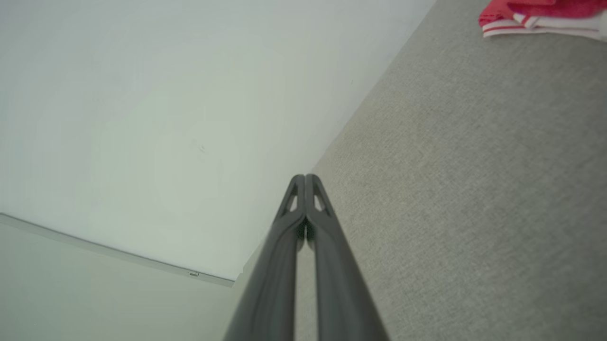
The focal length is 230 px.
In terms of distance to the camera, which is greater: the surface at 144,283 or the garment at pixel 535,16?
surface at 144,283
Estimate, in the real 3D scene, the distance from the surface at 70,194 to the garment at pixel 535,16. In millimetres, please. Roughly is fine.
1194
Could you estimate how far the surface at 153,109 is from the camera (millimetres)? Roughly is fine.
625
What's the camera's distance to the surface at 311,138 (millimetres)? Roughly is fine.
669
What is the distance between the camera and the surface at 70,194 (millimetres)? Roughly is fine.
791
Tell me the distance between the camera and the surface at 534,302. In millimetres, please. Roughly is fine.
114
